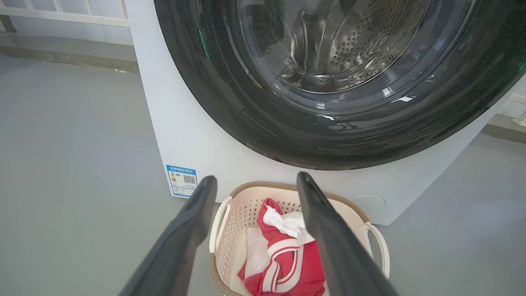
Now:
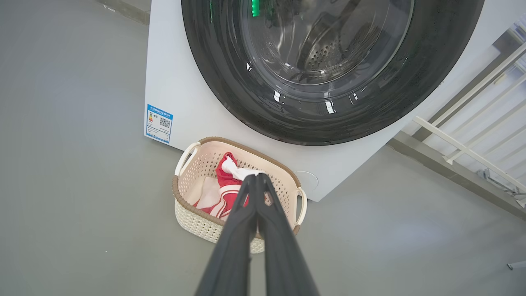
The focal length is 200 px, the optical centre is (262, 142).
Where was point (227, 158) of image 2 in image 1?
[268, 209]
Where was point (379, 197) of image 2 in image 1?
[461, 195]
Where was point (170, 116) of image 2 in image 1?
[192, 172]
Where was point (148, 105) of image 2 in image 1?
[167, 165]
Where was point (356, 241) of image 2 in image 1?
[453, 266]
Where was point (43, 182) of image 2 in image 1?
[75, 280]
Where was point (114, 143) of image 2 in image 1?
[142, 212]
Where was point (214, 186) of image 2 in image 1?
[259, 239]
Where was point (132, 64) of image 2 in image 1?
[147, 118]
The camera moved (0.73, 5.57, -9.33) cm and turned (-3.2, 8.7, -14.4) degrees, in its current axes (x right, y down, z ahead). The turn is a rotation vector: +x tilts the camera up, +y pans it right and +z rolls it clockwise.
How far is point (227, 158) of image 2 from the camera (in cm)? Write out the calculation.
Match in image 1: (268, 209)
Lens distortion: small
Corrected for the turn = (268, 209) rotated by (3.2, -8.7, 14.4) degrees = (222, 193)
Shift in y = 193 - 158 = 35 px
Pixels from centre = 193 - 142 = 51 px
Depth = (focal length * move down - pixels from centre * move ahead) / shift = (200 * 5.57 - 51 * (-9.33)) / 35 = (1114 - (-475.83)) / 35 = 1589.83 / 35 = 45.4 cm
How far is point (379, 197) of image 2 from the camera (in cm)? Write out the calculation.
Match in image 1: (461, 195)
Lens distortion: too large to triangulate
Depth: about 86.0 cm
